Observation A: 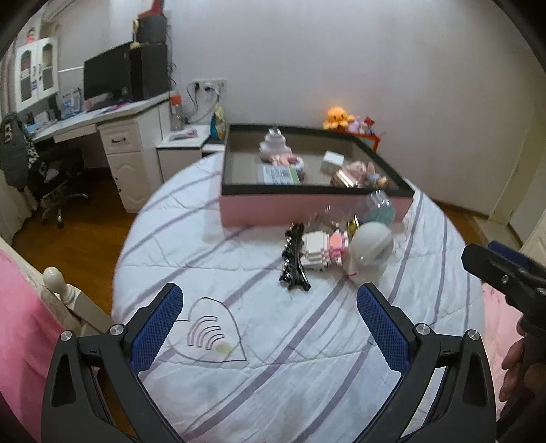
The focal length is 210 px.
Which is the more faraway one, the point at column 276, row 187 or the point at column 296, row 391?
point at column 276, row 187

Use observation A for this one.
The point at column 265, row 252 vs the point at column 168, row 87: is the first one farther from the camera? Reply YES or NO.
NO.

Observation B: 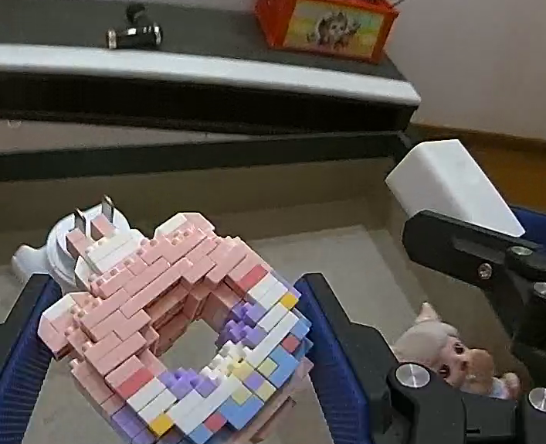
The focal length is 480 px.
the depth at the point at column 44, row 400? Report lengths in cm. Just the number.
17.5

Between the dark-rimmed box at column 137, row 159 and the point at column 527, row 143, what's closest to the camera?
dark-rimmed box at column 137, row 159

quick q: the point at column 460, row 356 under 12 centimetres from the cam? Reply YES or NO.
NO.

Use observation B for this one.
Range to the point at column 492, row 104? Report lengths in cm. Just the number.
177.5

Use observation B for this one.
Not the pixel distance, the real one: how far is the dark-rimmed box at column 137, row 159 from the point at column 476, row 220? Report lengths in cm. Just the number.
15.4

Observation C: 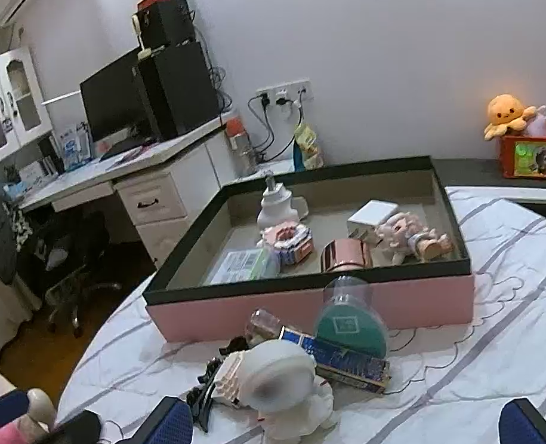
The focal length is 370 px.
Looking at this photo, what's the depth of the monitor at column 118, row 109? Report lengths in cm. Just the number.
169.4

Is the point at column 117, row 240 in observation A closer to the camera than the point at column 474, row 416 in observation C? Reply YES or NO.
NO.

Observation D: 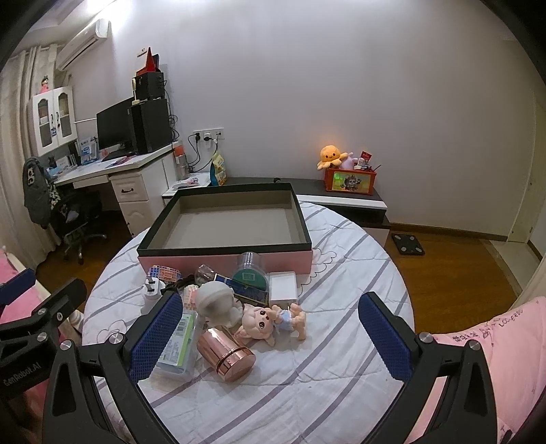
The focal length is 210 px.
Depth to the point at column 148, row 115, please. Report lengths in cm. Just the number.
105.9

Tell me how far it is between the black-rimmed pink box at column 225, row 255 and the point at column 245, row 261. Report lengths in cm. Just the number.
5.0

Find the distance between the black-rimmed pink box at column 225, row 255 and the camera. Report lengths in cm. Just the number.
29.9

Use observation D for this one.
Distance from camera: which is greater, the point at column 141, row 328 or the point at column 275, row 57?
point at column 275, row 57

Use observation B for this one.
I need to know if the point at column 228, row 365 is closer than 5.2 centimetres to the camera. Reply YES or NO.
NO.

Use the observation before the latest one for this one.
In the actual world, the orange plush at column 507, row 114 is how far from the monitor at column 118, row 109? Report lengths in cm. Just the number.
169.6

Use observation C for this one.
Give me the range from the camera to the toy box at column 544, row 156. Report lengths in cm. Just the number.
99.4

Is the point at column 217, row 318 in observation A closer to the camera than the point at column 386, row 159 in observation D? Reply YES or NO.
YES.

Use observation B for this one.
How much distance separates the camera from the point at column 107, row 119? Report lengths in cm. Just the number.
96.6

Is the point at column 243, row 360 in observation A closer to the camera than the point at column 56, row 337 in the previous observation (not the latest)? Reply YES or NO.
YES.

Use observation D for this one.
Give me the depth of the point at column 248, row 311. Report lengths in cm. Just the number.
23.9

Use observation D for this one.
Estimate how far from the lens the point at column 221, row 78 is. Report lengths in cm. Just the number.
114.3

